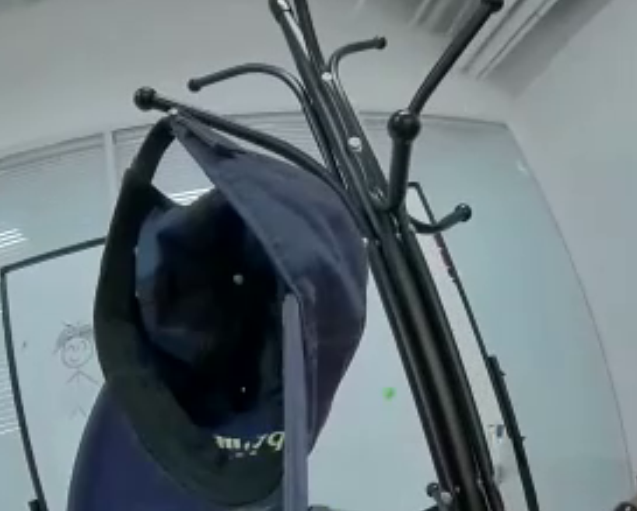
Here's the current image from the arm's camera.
Roughly how far is the point at (493, 136) from the point at (575, 222) in the actual scene? (in m) Digits only.

0.68

Which would the camera see as farther away: the point at (596, 129) or the point at (568, 402)?

point at (596, 129)

how far away is the point at (603, 421) from the camera in this shot
(in m) Digits only.

1.46

Tell me how far into the scene the point at (45, 353) sits, measured from the camera. (in m) Digits only.

0.65

Say the depth of the point at (528, 101). (in m) Digits only.

2.03

For this image, determine the depth of the point at (575, 222). (in m) Digits only.

1.79

How far does the camera sit from the point at (493, 136)? (in m) Digits only.

2.02

